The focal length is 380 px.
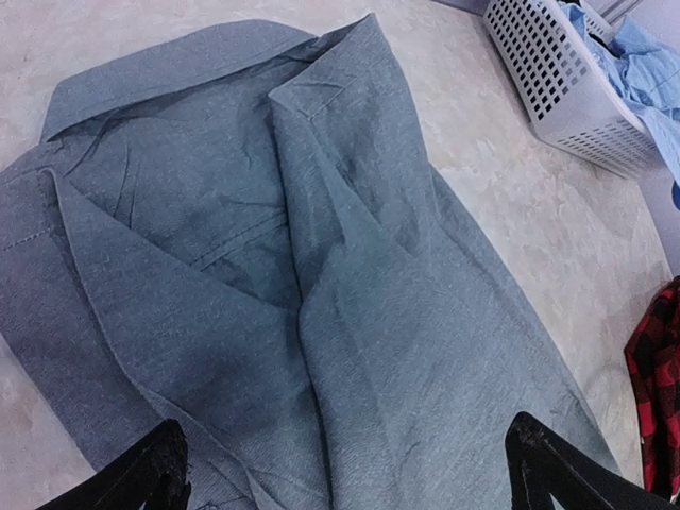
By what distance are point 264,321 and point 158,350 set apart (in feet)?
0.15

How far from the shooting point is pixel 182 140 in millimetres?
165

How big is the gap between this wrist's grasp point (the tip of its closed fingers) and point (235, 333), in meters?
0.07

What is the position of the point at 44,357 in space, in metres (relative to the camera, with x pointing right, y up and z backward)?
(-0.116, -0.040, -0.111)

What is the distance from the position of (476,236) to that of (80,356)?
0.748ft

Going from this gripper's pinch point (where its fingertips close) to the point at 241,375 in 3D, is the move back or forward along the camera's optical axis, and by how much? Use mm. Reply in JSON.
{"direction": "forward", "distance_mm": 48}

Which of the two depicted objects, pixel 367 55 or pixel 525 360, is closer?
pixel 367 55

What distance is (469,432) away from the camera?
176 mm

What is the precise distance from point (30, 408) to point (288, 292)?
132 millimetres

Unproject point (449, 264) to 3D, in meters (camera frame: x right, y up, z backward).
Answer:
(0.063, -0.005, -0.213)

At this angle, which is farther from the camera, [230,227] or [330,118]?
[330,118]

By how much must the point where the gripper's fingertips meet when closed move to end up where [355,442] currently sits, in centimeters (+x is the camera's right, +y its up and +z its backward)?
(0.5, -2.9, -5.2)

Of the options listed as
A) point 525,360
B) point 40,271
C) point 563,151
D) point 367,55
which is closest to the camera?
point 40,271

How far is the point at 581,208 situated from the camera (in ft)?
1.08

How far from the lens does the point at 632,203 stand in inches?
16.41

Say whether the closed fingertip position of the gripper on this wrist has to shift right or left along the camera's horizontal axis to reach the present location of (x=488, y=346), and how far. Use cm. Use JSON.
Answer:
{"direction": "right", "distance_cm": 8.4}

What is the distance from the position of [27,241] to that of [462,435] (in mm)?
221

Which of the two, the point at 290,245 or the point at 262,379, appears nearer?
the point at 262,379

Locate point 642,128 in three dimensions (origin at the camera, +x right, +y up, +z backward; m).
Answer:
(0.255, 0.108, -0.233)

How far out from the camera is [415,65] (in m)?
0.28

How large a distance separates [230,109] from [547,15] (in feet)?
1.00

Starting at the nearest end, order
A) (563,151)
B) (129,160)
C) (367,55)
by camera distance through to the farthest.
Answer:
1. (129,160)
2. (367,55)
3. (563,151)

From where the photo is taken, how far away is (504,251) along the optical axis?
25.1 centimetres

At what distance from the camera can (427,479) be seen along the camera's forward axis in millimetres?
158

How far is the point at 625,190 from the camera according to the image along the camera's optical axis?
16.39 inches

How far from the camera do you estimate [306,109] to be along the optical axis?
0.615 ft

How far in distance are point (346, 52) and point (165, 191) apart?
120 millimetres
